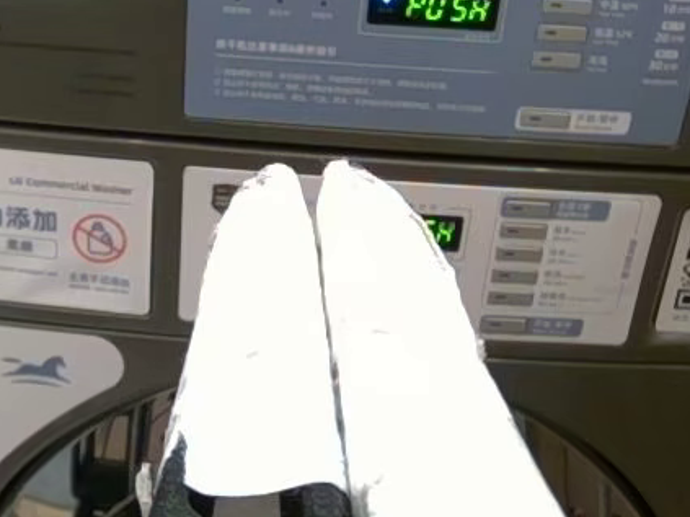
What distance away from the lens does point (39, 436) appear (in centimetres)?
70.5

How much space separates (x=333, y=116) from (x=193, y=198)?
0.314 ft

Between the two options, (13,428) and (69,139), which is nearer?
(69,139)

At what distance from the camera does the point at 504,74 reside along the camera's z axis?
0.596 meters

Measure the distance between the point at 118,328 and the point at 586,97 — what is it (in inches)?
12.27

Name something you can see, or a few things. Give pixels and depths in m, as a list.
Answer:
- washer badge [2, 398]: 0.691 m
- green display [433, 7]: 0.576 m

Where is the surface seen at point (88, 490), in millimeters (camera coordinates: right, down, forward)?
(-180, 161, 729)

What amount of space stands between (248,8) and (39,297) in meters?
0.227

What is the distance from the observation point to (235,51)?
58.1cm

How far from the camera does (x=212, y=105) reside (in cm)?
59.5

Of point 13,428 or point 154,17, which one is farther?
point 13,428

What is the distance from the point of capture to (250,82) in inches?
23.21

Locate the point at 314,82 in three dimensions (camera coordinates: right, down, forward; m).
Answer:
(-0.019, -0.097, 0.591)

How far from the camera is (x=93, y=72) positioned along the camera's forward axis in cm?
58.5

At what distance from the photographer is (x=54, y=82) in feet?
1.928

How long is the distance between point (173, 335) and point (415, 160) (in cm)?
18.6

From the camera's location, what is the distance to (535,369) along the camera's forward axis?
0.698m
